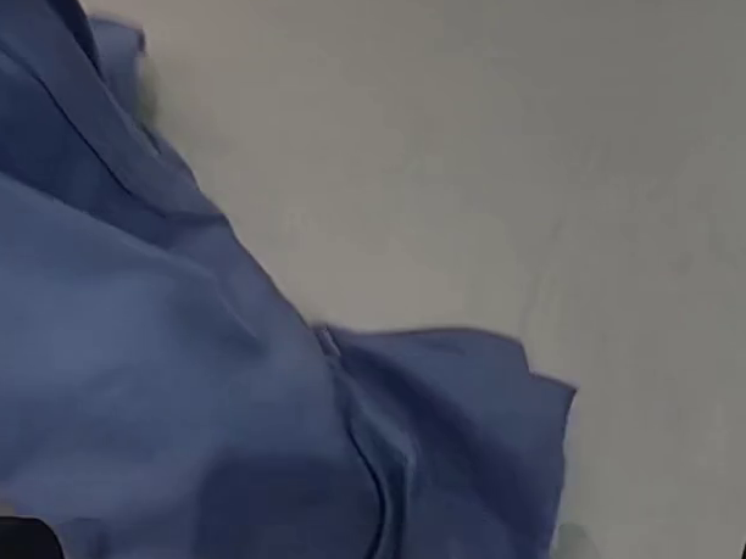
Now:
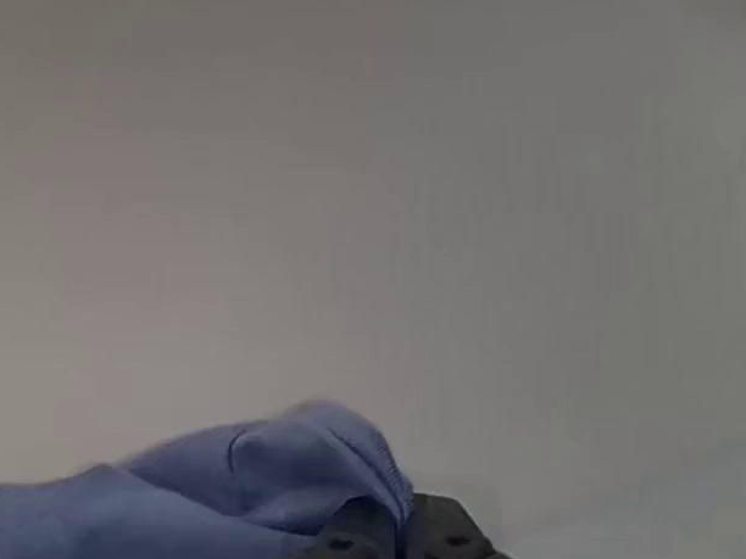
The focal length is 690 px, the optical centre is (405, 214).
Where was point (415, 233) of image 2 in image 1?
out of view
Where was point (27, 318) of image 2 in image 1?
[391, 29]
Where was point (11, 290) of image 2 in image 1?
[369, 4]
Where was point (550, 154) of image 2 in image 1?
out of view
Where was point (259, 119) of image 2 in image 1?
out of view
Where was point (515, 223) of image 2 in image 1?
out of view
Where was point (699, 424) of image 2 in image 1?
out of view
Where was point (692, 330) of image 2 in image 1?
out of view
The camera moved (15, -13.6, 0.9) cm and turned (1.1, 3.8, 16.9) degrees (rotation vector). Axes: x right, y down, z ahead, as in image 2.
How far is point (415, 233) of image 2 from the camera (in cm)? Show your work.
Same point in image 1: out of view, so can't triangulate
Depth by eye ≈ 39.6 cm
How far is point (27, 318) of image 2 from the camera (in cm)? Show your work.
Same point in image 1: (391, 29)
Lens distortion: too large to triangulate
Depth by eye ≈ 33.8 cm
